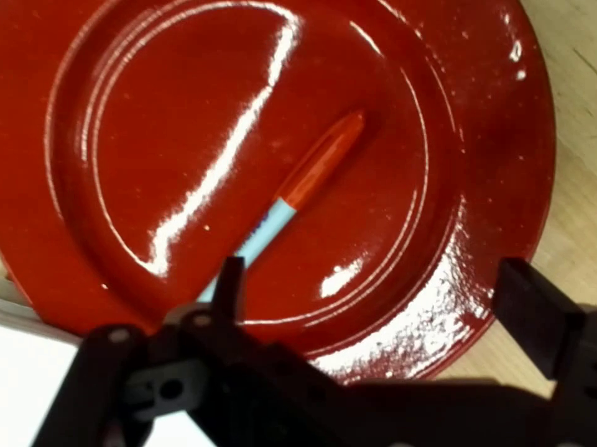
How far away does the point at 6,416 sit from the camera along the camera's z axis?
0.25 m

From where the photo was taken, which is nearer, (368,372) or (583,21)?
(583,21)

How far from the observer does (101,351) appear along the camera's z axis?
99mm

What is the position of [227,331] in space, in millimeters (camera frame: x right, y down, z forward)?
(-17, 26, 109)

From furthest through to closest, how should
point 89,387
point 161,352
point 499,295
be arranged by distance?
1. point 499,295
2. point 161,352
3. point 89,387

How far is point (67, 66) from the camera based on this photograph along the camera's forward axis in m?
0.20

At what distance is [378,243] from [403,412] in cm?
14.1

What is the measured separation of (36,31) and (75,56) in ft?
0.06

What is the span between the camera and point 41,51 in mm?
198

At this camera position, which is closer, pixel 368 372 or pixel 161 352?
pixel 161 352

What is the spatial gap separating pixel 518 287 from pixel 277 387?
97mm

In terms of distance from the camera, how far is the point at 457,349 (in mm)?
219

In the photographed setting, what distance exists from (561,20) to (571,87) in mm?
27

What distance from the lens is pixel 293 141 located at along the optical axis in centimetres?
21.2

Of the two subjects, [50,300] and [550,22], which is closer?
[550,22]

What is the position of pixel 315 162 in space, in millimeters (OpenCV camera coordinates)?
(8, -27, 205)

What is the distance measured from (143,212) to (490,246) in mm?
168

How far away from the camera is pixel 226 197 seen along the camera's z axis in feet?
0.73

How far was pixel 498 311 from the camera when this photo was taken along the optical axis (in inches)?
6.33

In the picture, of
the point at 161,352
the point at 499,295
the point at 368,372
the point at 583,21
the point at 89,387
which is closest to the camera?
the point at 89,387

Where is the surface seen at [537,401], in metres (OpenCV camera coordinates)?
(0.045, 0.034, 0.088)

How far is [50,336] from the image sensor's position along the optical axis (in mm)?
235

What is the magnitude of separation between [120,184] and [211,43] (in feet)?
0.28
